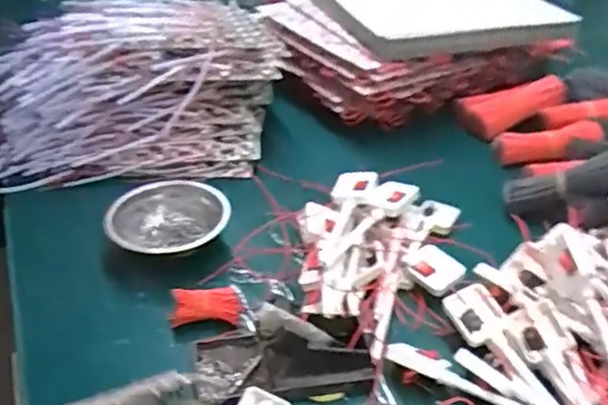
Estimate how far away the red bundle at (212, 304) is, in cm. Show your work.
Endpoints: (173, 308), (245, 305)
Physical span ~ 6.7 cm
Span in the image = sqrt((245 - 173)**2 + (308 - 305)**2) = 72 px
Focal length ~ 640 px
Depth = focal length * physical span / span in the image = 640 * 6.7 / 72 = 59.6 cm
